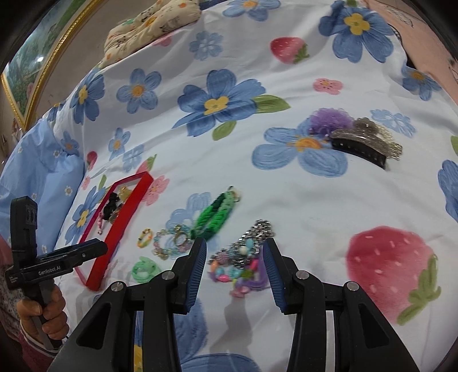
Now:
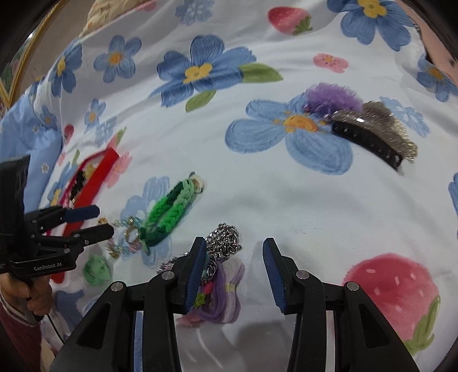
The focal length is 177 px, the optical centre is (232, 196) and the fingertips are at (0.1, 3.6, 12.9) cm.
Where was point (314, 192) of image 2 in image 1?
[322, 191]
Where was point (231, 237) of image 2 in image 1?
[266, 228]
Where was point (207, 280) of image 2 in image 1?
[253, 258]
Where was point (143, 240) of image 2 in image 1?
[193, 240]
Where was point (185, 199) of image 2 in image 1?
[228, 205]
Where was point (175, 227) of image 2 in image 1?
[221, 227]
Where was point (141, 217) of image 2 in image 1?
[187, 224]
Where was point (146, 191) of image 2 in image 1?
[189, 205]
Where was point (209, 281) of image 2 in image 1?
[254, 259]
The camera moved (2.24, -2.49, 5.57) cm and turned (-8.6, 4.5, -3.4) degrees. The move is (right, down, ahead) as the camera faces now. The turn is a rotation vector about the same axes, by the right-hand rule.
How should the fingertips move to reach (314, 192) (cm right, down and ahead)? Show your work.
In image 1: (322, 191)
Lens distortion: small
Corrected for the turn = (322, 191) rotated by (8.6, -4.5, 3.4) degrees = (307, 170)
Shift in y = 170 - 192 = -22 px
Pixels from centre = 170 - 196 = -26 px
Depth = (focal length × move down - pixels from centre × move ahead) / shift = (177 × (-2.49) - (-26) × 5.57) / (-22) = (-440.73 - (-144.82)) / (-22) = -295.91 / (-22) = 13.5 cm
Right of the camera ≈ 6.8 cm
Down from the camera ≈ -0.3 cm
Offset = (right, down, depth) - fingertips = (6.8, -0.3, 13.5) - (0.1, 3.6, 12.9) = (6.7, -3.9, 0.6) cm
Is that point where the fingertips would close? no
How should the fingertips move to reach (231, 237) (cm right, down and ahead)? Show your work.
In image 1: (266, 228)
Lens distortion: small
Corrected for the turn = (266, 228) rotated by (8.6, -4.5, 3.4) degrees = (250, 202)
Shift in y = 202 - 237 = -35 px
Pixels from centre = 202 - 196 = 6 px
Depth = (focal length × move down - pixels from centre × move ahead) / shift = (177 × (-2.49) - 6 × 5.57) / (-35) = (-440.73 - 33.42) / (-35) = -474.15 / (-35) = 13.5 cm
Right of the camera = (x - centre x) × depth / focal length = (231 - 232) × 13.5 / 177 = -0.1 cm
Down from the camera = (y - centre y) × depth / focal length = (237 - 196) × 13.5 / 177 = 3.1 cm
Offset = (right, down, depth) - fingertips = (-0.1, 3.1, 13.5) - (0.1, 3.6, 12.9) = (-0.2, -0.5, 0.6) cm
Is that point where the fingertips would close? maybe
